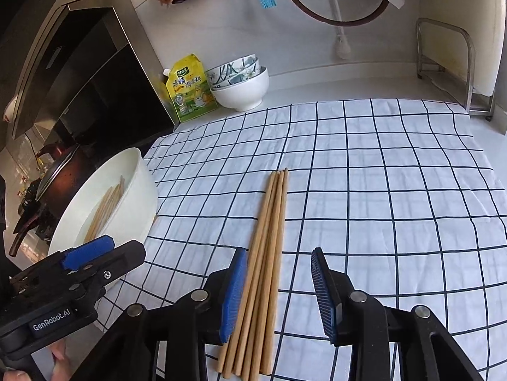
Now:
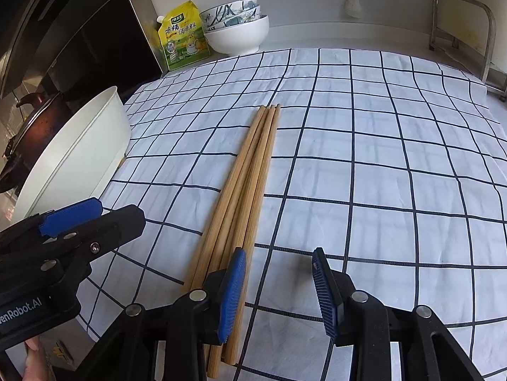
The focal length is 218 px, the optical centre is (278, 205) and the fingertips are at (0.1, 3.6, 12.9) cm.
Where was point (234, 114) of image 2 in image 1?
[250, 178]
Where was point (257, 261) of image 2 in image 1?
[281, 301]
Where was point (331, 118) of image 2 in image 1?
[330, 178]
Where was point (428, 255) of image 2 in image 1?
[406, 288]
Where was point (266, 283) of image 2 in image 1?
[288, 316]
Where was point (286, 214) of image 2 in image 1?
[299, 267]
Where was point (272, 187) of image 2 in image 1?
[287, 246]
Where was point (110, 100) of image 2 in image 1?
[137, 164]
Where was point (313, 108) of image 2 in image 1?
[315, 169]
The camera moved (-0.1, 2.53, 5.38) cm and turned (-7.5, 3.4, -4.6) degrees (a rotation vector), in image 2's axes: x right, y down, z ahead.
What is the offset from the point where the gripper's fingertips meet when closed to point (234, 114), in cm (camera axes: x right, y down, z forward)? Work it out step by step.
Match in image 1: (250, 178)
Lens distortion: too large to triangulate
Depth by eye ≈ 22.6 cm
Right of the camera ≈ -4.9 cm
Down from the camera ≈ -10.1 cm
Offset = (right, down, depth) - fingertips = (-4.9, -10.1, 22.6) - (0.1, 3.6, 12.9) = (-5.0, -13.7, 9.7) cm
Would the fingertips close on that exact spot? no
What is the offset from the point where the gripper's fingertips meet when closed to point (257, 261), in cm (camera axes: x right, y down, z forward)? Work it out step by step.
Match in image 1: (281, 301)
Lens distortion: small
With the camera's turn undone = (281, 301) rotated by (7.5, -3.4, 4.6) degrees = (262, 268)
Shift in y = 268 - 261 = 7 px, too small to triangulate
Depth by eye ≈ 13.2 cm
Right of the camera = (x - centre x) × depth / focal length = (257 - 278) × 13.2 / 218 = -1.3 cm
Down from the camera = (y - centre y) × depth / focal length = (261 - 205) × 13.2 / 218 = 3.4 cm
Offset = (right, down, depth) - fingertips = (-1.3, 3.4, 13.2) - (0.1, 3.6, 12.9) = (-1.4, -0.2, 0.3) cm
Would the fingertips close on that exact spot? yes
